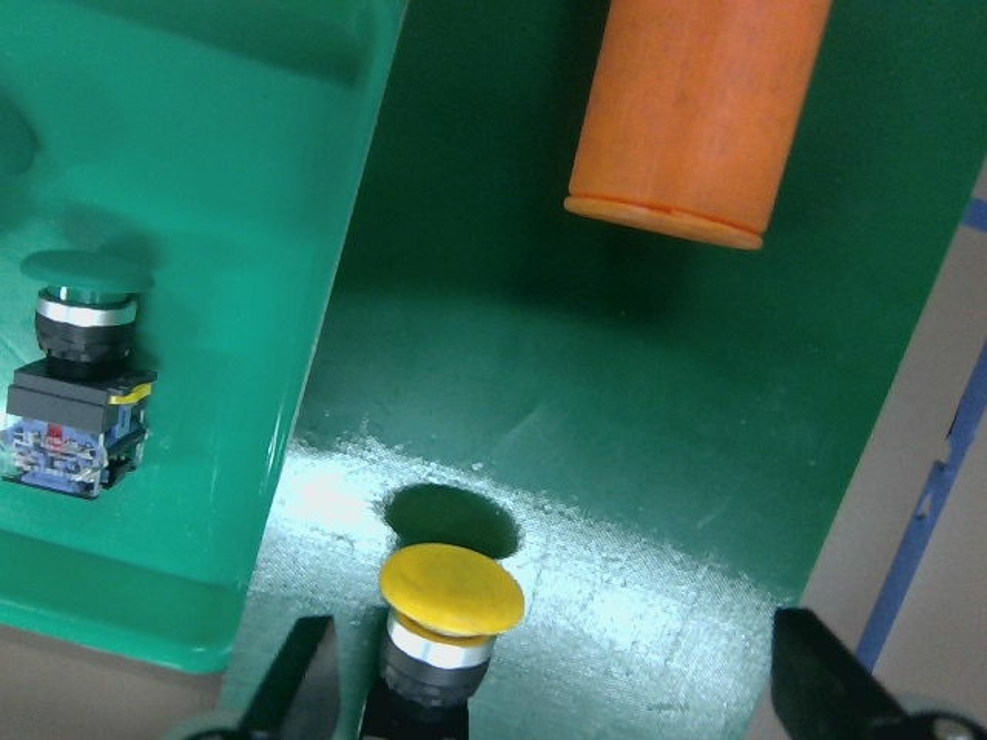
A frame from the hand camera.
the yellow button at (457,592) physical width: 2.3 centimeters
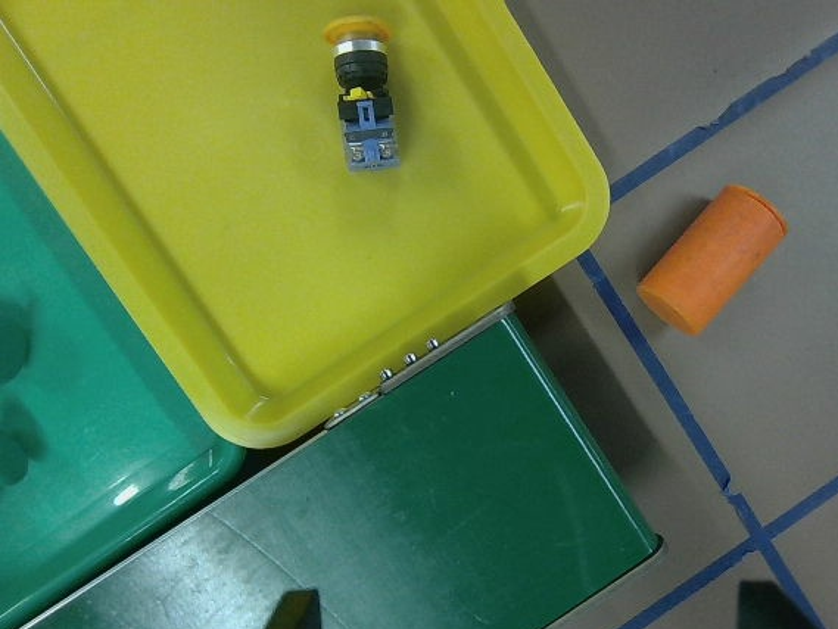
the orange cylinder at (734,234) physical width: 4.4 centimeters
